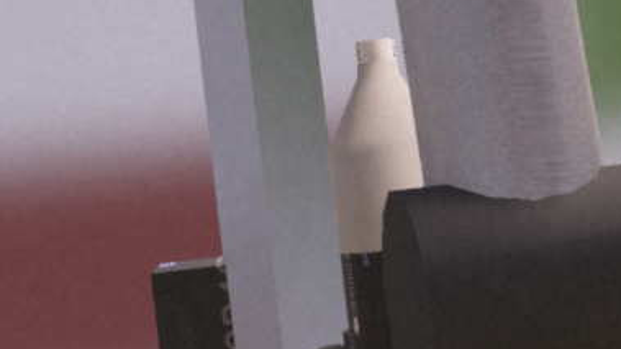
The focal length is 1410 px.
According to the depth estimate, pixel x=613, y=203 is 550 millimeters from the camera.
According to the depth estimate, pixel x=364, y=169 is 1025 millimeters from the camera.
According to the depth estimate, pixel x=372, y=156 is 1023 millimeters from the camera.
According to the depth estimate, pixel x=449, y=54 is 571 millimeters from the camera.
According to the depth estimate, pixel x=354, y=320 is 1043 millimeters from the camera.
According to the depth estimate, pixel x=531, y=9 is 569 millimeters from the camera.
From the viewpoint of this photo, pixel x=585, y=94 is 578 millimeters away.
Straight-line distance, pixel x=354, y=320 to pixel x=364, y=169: 113 millimeters.
